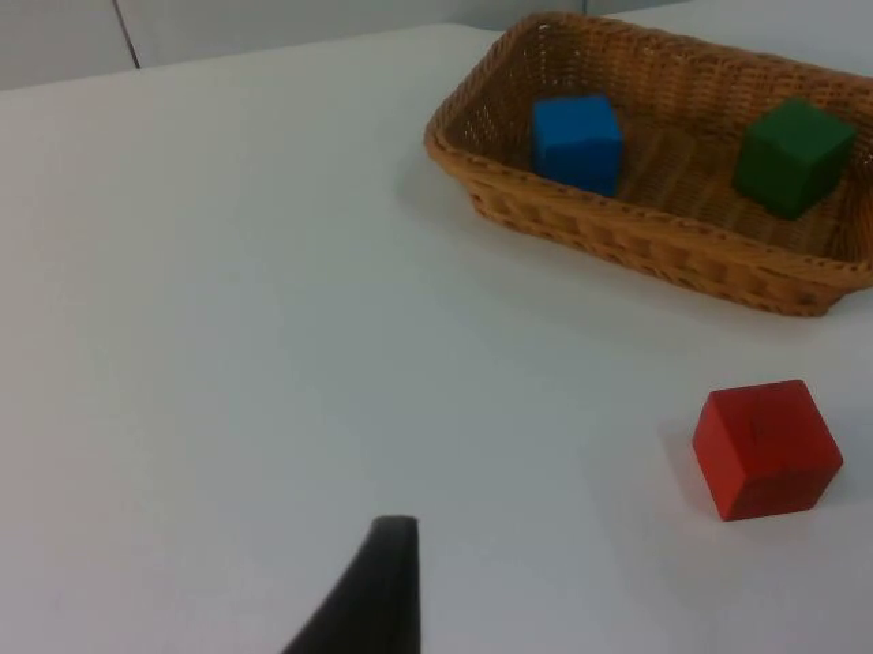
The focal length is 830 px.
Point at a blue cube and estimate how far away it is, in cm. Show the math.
Pixel: (577, 132)
Opposite edges: (534, 145), (621, 145)
Apparent size = 621 - 534 = 87 px
True size ~ 5.5 cm
Distance from the camera = focal length * true size / apparent size = 830 * 5.5 / 87 = 52.5 cm
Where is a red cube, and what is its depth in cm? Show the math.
Pixel: (768, 453)
Opposite edges: (699, 459), (833, 439)
Apparent size = sqrt((833 - 699)**2 + (459 - 439)**2) = 135 px
True size ~ 6.5 cm
Distance from the camera = focal length * true size / apparent size = 830 * 6.5 / 135 = 40.0 cm
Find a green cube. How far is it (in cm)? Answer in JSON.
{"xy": [795, 153], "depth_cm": 51.7}
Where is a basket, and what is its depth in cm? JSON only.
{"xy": [686, 96], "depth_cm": 60.7}
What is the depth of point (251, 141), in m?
0.644
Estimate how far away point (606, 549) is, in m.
0.421
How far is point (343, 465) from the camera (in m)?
0.457
